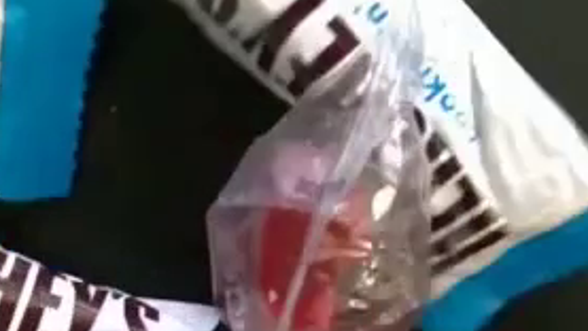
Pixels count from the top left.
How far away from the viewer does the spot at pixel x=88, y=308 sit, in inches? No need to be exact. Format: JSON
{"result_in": 4}
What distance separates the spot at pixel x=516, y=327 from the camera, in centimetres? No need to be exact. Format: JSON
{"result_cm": 11}
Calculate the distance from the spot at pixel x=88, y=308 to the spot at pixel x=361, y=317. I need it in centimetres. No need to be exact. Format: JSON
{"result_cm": 4}
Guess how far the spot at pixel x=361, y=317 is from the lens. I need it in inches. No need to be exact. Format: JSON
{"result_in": 3}
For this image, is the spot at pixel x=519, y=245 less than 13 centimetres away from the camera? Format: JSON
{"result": true}
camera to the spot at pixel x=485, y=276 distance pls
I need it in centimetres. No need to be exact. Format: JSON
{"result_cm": 9}
